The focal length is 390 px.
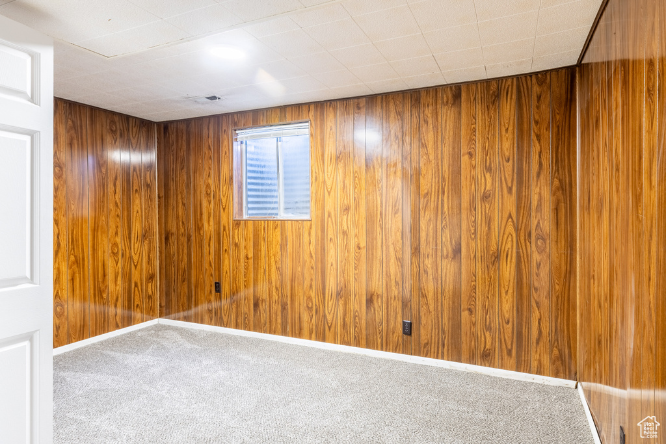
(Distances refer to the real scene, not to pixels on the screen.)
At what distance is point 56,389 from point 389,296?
8.09 ft

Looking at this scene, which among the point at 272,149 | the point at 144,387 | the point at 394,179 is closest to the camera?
the point at 144,387

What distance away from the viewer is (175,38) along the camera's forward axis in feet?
7.18

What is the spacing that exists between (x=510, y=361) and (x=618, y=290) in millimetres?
1497

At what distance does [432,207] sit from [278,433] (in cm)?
192

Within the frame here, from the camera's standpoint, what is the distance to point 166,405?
2.46 meters

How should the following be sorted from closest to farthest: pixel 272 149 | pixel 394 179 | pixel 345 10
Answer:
pixel 345 10 → pixel 394 179 → pixel 272 149

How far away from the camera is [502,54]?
8.10ft

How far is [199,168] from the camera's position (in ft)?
13.4

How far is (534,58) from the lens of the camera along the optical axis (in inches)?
99.3

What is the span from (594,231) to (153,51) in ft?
8.87

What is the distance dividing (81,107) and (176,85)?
1.21m

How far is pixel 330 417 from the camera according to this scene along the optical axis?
231 centimetres

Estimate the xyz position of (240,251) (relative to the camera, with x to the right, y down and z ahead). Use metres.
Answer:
(-0.91, 0.29, 3.90)

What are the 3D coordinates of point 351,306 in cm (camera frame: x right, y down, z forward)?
(16, 73, 342)

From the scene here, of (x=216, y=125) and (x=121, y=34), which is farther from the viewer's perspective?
(x=216, y=125)

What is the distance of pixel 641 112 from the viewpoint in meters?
1.34

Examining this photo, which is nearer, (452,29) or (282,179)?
(452,29)

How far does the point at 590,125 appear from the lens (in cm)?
221

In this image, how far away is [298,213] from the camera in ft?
12.2

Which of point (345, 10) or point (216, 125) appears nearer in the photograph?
point (345, 10)

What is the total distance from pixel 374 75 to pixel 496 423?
236 centimetres

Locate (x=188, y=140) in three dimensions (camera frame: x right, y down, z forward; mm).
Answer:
(-1522, -855, 4148)
